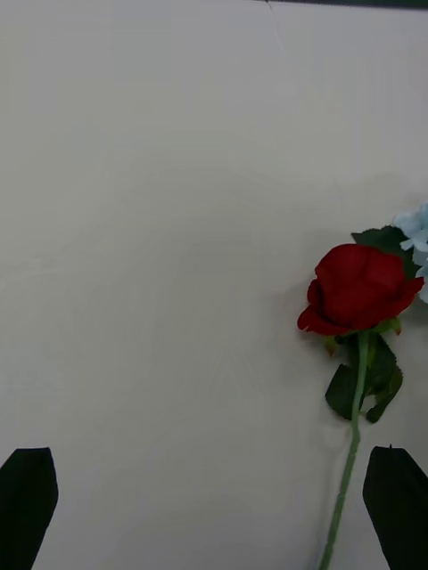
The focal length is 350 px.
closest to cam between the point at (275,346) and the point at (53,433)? the point at (53,433)
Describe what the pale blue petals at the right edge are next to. The pale blue petals are next to the red flower.
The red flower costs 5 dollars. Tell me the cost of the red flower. The red flower costs 5 dollars.
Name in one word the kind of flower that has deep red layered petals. Rose
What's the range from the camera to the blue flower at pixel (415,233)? 318 mm
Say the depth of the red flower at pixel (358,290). 249 mm
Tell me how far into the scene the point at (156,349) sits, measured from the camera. 267 mm
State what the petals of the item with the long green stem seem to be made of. Fabric
